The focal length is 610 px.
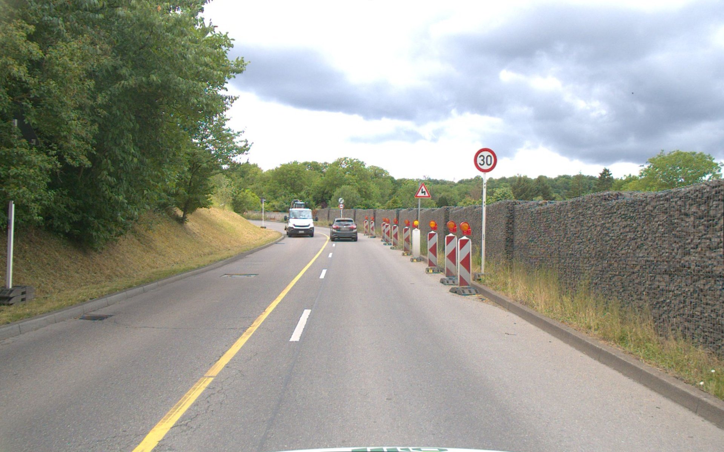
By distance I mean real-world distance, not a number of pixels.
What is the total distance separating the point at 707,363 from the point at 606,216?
3.80m

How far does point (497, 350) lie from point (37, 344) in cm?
572

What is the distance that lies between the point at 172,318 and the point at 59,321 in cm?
164

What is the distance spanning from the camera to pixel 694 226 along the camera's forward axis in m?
7.25

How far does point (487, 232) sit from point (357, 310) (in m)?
7.77

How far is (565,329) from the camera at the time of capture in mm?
8441

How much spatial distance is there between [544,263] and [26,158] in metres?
9.74

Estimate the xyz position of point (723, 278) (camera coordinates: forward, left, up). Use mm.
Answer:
(6704, -3917, -591)

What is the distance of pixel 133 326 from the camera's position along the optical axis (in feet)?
29.9

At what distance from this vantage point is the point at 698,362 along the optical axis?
6.37m

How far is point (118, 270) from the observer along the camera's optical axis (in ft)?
52.5

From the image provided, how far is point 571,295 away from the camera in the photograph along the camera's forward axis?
382 inches

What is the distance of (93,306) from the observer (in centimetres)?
1052

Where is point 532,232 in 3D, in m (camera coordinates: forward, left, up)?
(13.59, -3.68, -0.22)

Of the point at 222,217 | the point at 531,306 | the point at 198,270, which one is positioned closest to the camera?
the point at 531,306

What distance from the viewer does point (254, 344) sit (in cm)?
787

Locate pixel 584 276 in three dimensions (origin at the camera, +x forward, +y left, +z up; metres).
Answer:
(10.54, -3.75, -0.89)

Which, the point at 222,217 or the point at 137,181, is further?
the point at 222,217

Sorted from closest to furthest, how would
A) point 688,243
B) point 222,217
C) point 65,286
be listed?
point 688,243
point 65,286
point 222,217

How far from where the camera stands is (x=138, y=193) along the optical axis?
1469 centimetres

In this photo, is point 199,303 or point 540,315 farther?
point 199,303

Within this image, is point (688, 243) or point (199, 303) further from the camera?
point (199, 303)

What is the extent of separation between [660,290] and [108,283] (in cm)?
1177
